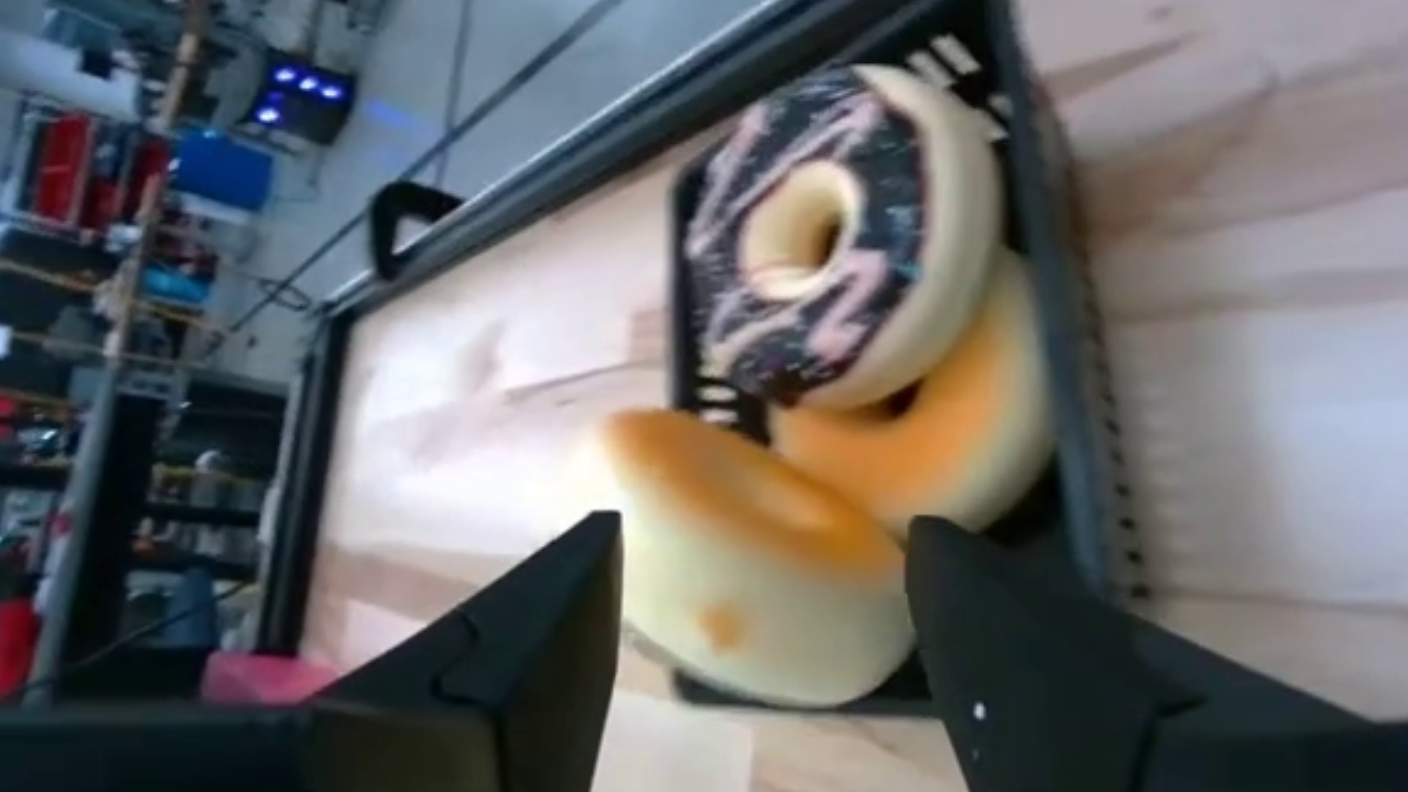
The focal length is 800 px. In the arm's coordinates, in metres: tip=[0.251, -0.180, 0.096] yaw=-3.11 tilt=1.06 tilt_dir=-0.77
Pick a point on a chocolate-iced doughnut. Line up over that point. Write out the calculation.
Chocolate-iced doughnut: pixel (842, 226)
Spot straight below the gripper: (1132, 596)
Gap right in the image ≈ -0.023 m
Gap up in the image ≈ 0.080 m
Image right, in the arm's axes = (cos(yaw), sin(yaw)) = (cos(-3.11), sin(-3.11)) = (-1.000, -0.032)
Image up, in the arm's axes = (-sin(yaw), cos(yaw)) = (0.032, -1.000)
Move = gap right × image right + gap up × image up = -0.023 × (-1.000, -0.032) + 0.080 × (0.032, -1.000) = (0.026, -0.079) m
New position = tip + move = (0.251, -0.180) + (0.026, -0.079) = (0.277, -0.259) m
Distance to move = √(0.026² + (-0.079)²) = 0.083 m
Lined up to begin with (within 0.02 m)? 0.083 ≥ 0.02, so no
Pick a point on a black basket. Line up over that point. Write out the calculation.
Black basket: pixel (940, 35)
Spot straight below the gripper: (1132, 596)
Gap right in the image ≈ 0.001 m
Gap up in the image ≈ 0.123 m
Image right, in the arm's axes = (cos(yaw), sin(yaw)) = (cos(-3.11), sin(-3.11)) = (-1.000, -0.032)
Image up, in the arm's axes = (-sin(yaw), cos(yaw)) = (0.032, -1.000)
Move = gap right × image right + gap up × image up = 0.001 × (-1.000, -0.032) + 0.123 × (0.032, -1.000) = (0.003, -0.123) m
New position = tip + move = (0.251, -0.180) + (0.003, -0.123) = (0.254, -0.303) m
Distance to move = √(0.003² + (-0.123)²) = 0.123 m
Lined up to begin with (within 0.02 m)? 0.123 ≥ 0.02, so no
